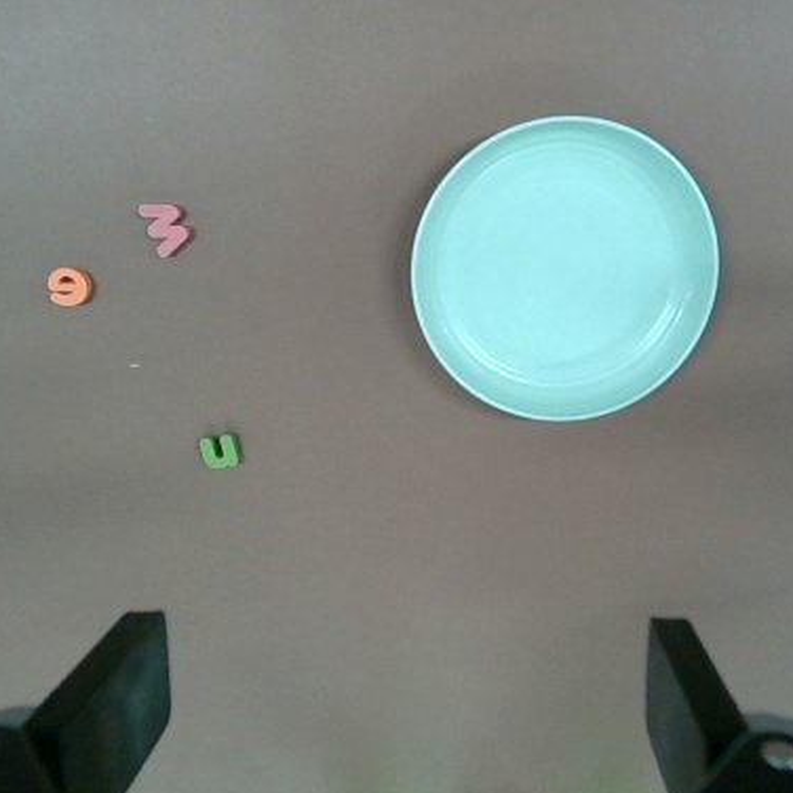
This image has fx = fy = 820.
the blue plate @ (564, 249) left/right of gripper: right
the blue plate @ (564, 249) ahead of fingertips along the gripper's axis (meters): 0.387
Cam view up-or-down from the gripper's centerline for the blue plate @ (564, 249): up
